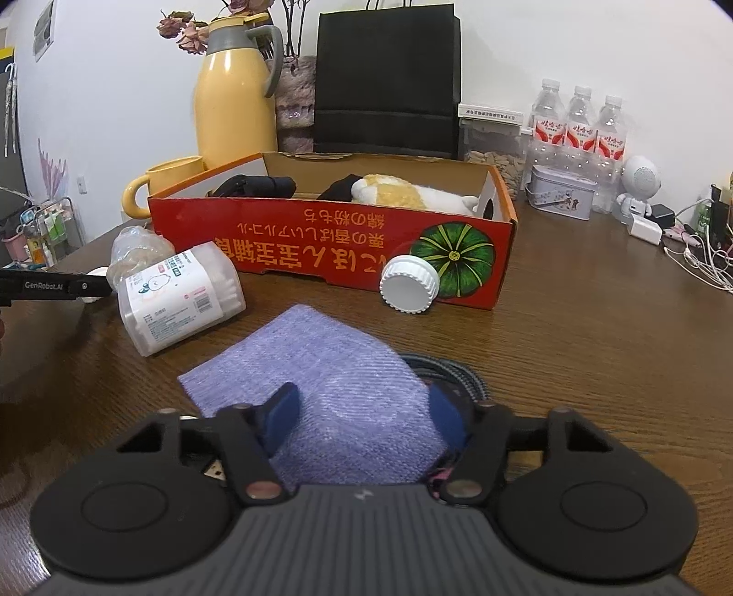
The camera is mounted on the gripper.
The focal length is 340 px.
Q1. Which is more close to camera, the red box at x=321, y=239 or the spot at pixel x=89, y=448? Tell me briefly.
A1. The spot at pixel x=89, y=448 is in front.

Q2. Compare the depth of the spot at pixel x=626, y=180 and the spot at pixel x=598, y=288; which is closer to the camera? Tell me briefly.
A2. The spot at pixel x=598, y=288, it seems.

Q3. Please tell me the depth of the spot at pixel x=295, y=373 as seen from the camera. Round it. Tell me briefly.
A3. The camera is 17 cm from the spot at pixel x=295, y=373.

